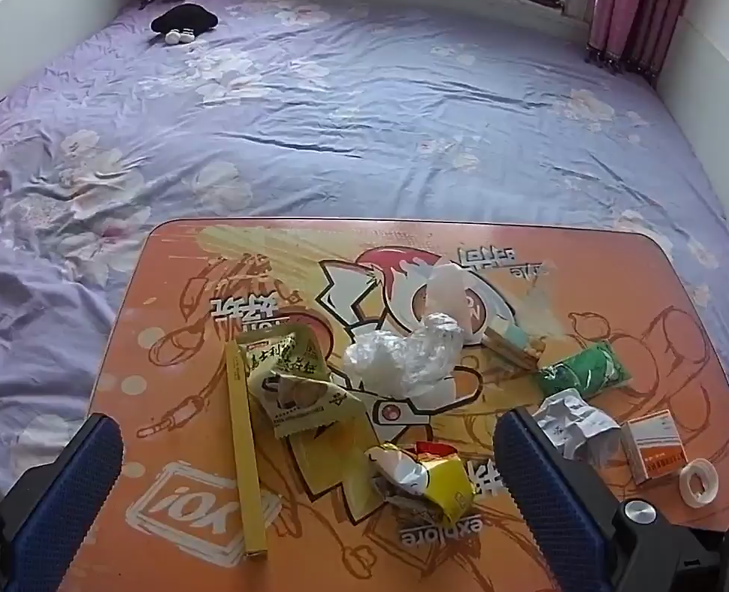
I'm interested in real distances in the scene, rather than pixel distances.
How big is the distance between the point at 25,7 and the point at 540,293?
1.610 metres

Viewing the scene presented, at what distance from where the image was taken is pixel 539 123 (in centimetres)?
111.6

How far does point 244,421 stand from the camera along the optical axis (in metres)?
0.287

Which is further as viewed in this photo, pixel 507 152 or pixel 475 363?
pixel 507 152

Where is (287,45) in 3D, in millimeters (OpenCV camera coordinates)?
(-224, -787, 1282)

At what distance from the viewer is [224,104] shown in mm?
1040

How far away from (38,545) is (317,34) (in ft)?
5.172

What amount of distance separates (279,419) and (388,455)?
2.86 inches

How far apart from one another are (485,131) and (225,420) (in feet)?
3.220

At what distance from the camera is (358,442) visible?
301 millimetres

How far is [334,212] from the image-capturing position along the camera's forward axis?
80.2 cm

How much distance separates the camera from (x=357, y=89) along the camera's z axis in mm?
1121

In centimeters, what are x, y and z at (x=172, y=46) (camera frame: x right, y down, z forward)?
(-61.0, -82.3, 126.0)

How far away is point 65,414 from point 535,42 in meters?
1.762

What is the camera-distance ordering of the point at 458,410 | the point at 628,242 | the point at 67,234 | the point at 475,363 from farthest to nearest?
the point at 67,234
the point at 628,242
the point at 475,363
the point at 458,410

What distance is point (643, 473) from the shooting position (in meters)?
0.277

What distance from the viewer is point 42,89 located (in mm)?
1052

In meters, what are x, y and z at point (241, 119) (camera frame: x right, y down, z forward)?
(-0.282, -0.417, 1.001)

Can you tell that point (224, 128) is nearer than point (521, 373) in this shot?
No

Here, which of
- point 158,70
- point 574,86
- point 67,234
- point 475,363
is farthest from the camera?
point 574,86

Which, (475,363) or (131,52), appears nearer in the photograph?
(475,363)

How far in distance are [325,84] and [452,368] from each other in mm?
1030

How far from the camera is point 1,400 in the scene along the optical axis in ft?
1.638
